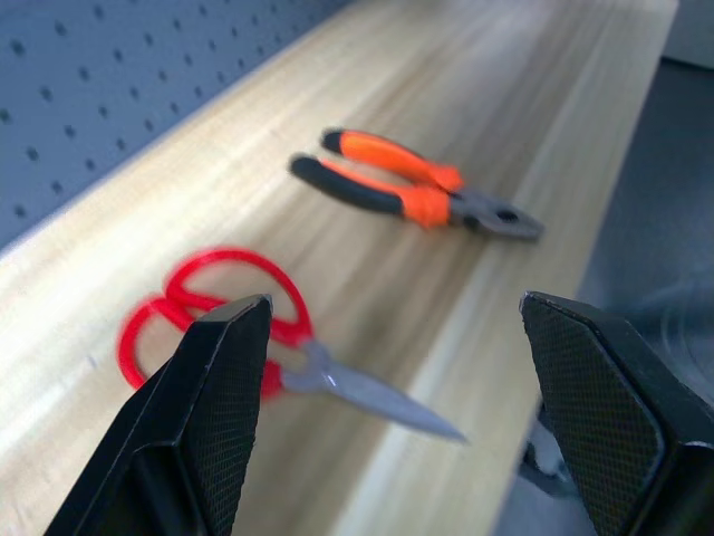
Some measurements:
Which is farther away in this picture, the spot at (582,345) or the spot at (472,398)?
The spot at (472,398).
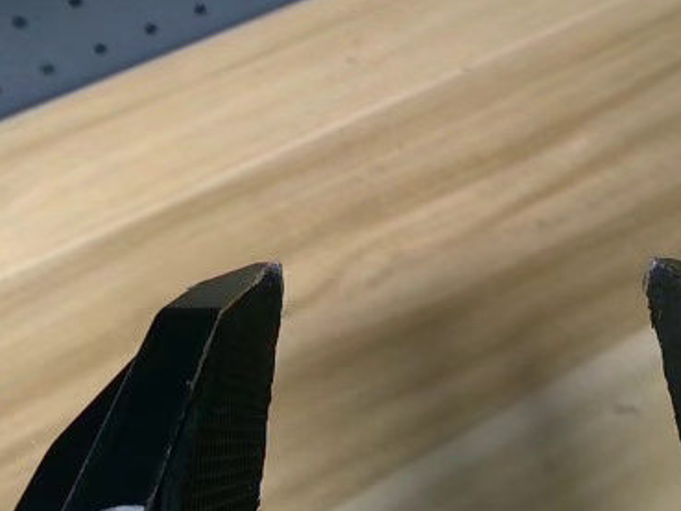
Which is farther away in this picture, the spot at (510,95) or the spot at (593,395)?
The spot at (510,95).
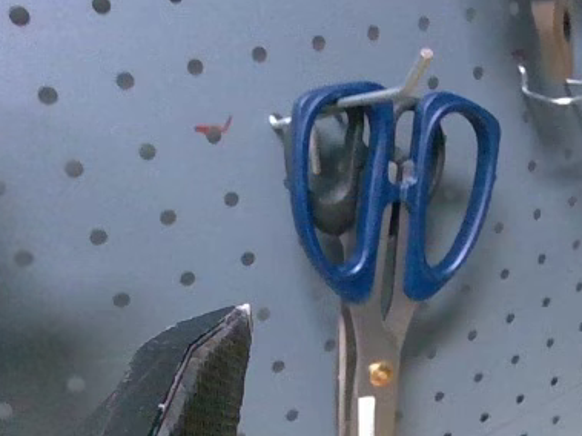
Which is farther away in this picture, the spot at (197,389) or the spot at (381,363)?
The spot at (381,363).
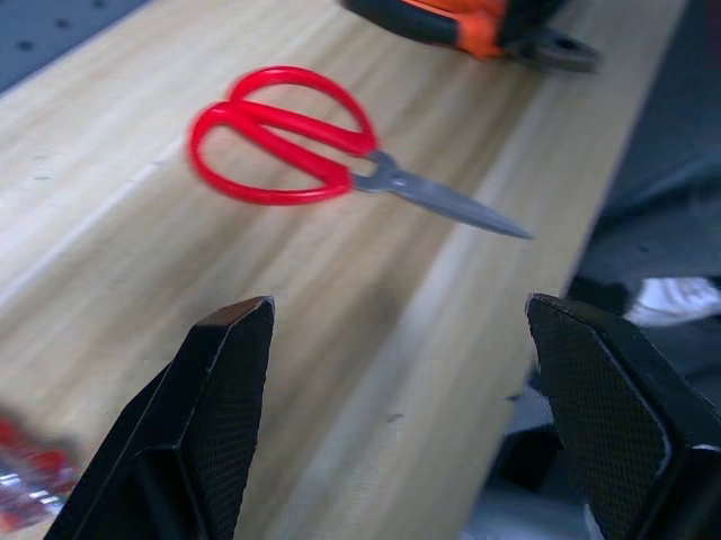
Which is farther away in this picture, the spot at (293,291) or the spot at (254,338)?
The spot at (293,291).
